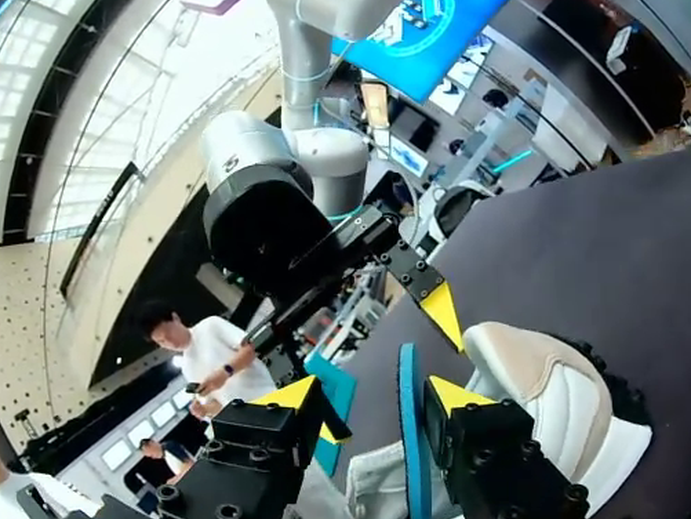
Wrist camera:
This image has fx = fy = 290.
<question>Depth-wise, the spot at <184, 193> or the spot at <526, 196>: which comes first?
(a) the spot at <526, 196>
(b) the spot at <184, 193></question>
<answer>(a)</answer>
<question>The spot at <585, 351> and the spot at <431, 28>: distance?
(a) 969 mm
(b) 1470 mm</question>
<answer>(b)</answer>
<question>how far away is the spot at <145, 178> from the camera in this shot
(a) 9636 mm
(b) 4892 mm</question>
<answer>(b)</answer>
<question>The spot at <272, 377> vs the spot at <585, 351>, which is nearer the lens?
(a) the spot at <585, 351>
(b) the spot at <272, 377></question>
<answer>(a)</answer>
<question>How far is the spot at <431, 28> from where the picture was taken?
(a) 517 mm
(b) 1003 mm</question>
<answer>(b)</answer>
<question>depth of the spot at <259, 51>
(a) 8757 mm
(b) 4452 mm</question>
<answer>(b)</answer>
<question>Checking: how far is the spot at <272, 377> from the spot at <145, 178>?
(a) 6534 mm
(b) 14103 mm</question>
<answer>(a)</answer>
